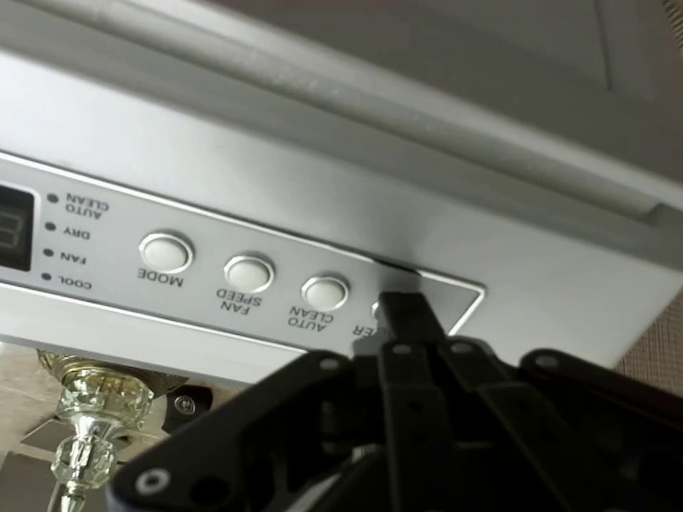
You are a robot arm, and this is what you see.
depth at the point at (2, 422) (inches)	35.1
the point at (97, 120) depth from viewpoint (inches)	5.0
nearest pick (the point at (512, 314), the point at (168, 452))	point at (168, 452)
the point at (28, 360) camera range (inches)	28.4
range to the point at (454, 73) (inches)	5.8
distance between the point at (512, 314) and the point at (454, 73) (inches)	3.3
